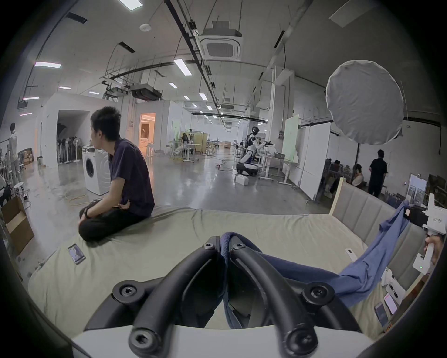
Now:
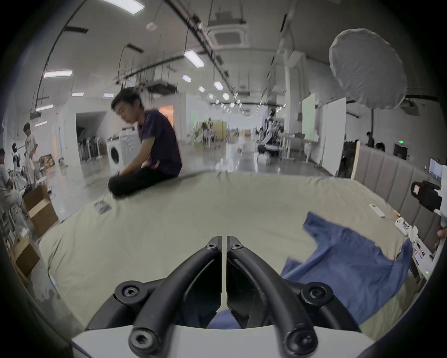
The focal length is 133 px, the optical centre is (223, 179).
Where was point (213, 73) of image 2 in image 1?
[200, 83]
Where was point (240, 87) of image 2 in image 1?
[225, 99]
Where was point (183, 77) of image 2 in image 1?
[170, 84]
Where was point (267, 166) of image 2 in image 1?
[244, 187]
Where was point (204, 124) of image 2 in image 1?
[184, 135]
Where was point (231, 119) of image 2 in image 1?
[212, 130]
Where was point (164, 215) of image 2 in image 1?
[137, 276]
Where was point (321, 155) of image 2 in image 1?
[300, 176]
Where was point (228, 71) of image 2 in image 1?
[215, 83]
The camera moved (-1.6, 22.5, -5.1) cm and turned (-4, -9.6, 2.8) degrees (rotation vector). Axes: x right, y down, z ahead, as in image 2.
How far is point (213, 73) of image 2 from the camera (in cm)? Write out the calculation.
Same point in image 1: (200, 83)
Lens distortion: too large to triangulate
Estimated depth ≈ 554.8 cm
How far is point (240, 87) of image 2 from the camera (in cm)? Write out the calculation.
Same point in image 1: (225, 99)
Lens distortion: too large to triangulate
Estimated depth ≈ 631.1 cm
